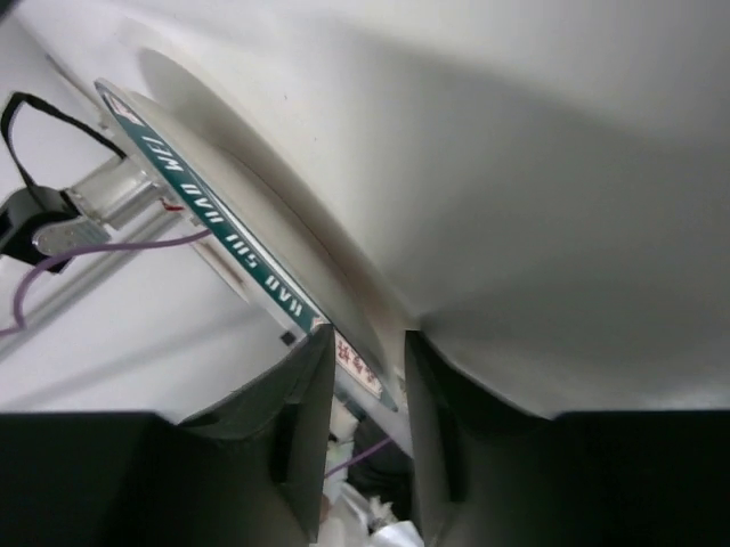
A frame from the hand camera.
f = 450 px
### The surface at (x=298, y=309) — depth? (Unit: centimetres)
I'd say 27 centimetres.

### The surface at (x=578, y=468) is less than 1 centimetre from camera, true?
no

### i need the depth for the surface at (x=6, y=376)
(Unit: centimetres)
92 centimetres or so.

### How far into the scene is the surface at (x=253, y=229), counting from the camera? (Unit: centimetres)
Looks like 12 centimetres.

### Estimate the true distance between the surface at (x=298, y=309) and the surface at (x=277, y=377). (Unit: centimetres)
Close to 17 centimetres.

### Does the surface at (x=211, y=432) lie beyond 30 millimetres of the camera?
yes

